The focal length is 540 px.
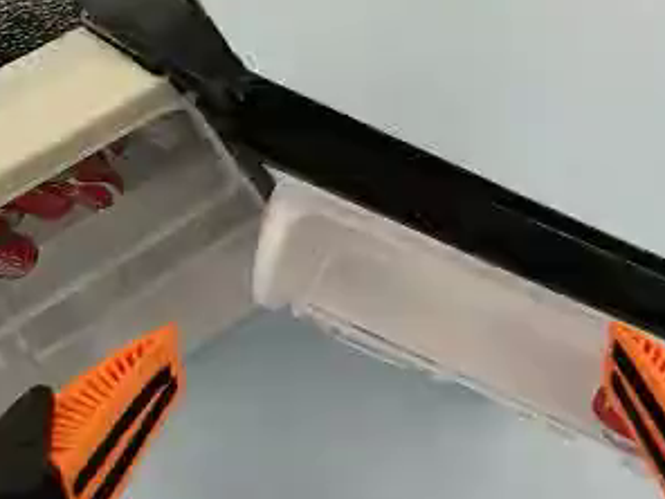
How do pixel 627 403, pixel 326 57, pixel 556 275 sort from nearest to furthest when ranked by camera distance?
pixel 627 403 < pixel 556 275 < pixel 326 57

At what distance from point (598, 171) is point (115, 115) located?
1.030 m

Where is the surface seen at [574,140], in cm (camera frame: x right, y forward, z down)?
(50.8, 107.4, -23.0)

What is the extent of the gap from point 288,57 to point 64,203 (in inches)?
26.34

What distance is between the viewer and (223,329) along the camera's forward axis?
102.3 centimetres

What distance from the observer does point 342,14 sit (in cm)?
115.8

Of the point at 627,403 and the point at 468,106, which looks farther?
the point at 468,106

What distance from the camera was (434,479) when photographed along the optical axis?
0.974 meters

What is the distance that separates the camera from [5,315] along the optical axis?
63.7 centimetres

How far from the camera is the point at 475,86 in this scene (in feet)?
3.635

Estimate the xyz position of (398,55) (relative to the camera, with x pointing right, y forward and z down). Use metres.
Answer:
(0.144, 1.132, -0.422)

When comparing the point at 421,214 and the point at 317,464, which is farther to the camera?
the point at 317,464

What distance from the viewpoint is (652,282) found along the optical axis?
247 mm

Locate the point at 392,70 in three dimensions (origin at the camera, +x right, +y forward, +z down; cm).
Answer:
(12.9, 112.8, -38.6)

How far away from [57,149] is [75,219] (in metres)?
0.414

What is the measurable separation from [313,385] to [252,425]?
0.127m

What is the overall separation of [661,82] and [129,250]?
1.108 metres

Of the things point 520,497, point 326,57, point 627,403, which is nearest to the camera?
point 627,403

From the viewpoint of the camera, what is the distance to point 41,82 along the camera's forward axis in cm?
27.5

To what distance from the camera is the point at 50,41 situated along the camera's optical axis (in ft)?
0.919

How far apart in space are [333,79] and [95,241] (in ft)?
2.167

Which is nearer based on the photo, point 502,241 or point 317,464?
point 502,241

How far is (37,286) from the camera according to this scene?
642 millimetres
